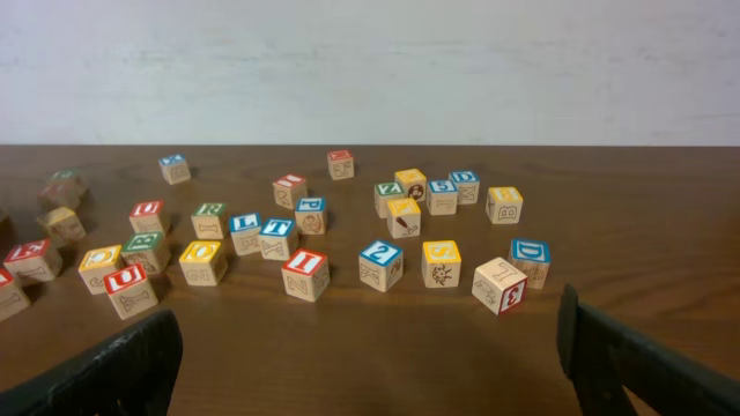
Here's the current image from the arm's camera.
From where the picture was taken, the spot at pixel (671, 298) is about 314 mm away.
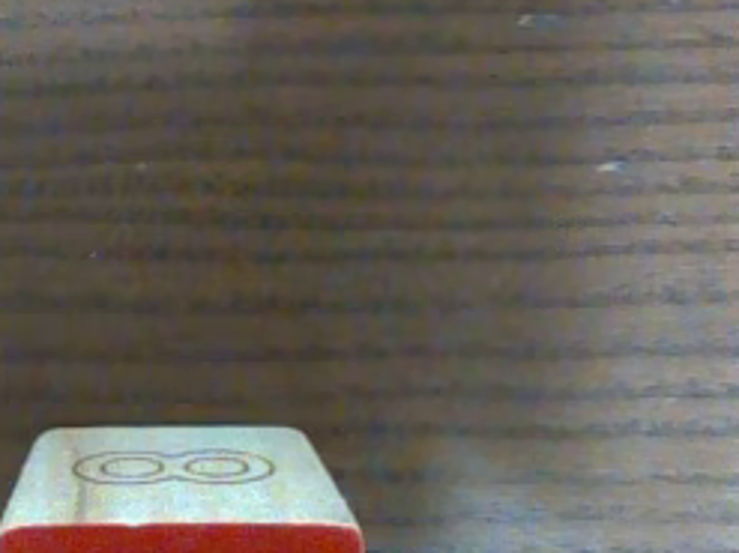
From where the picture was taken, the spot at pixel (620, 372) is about 115 mm away.
